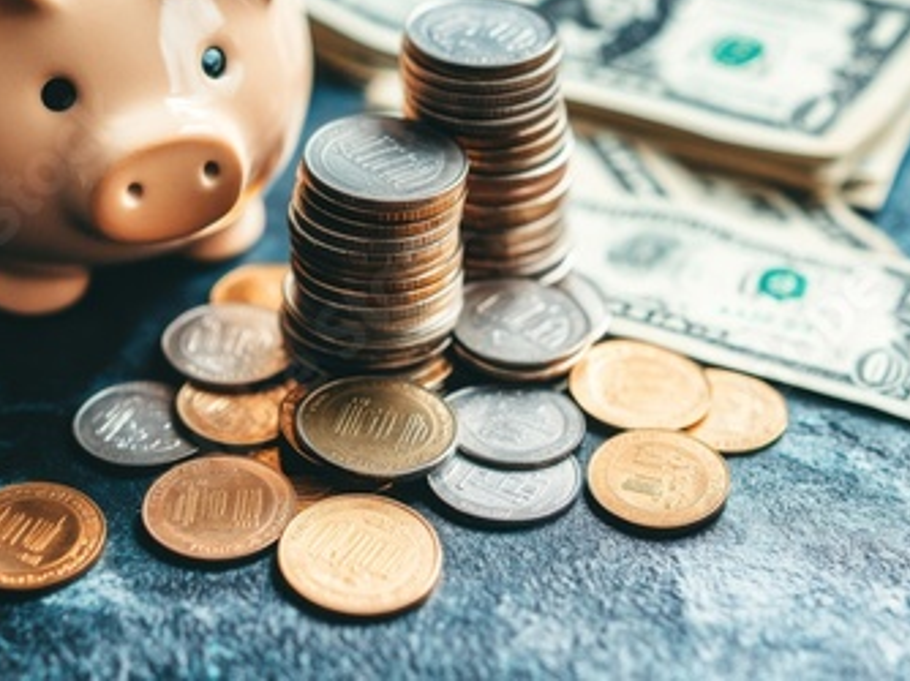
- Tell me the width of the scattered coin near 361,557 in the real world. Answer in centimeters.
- 2.3 cm.
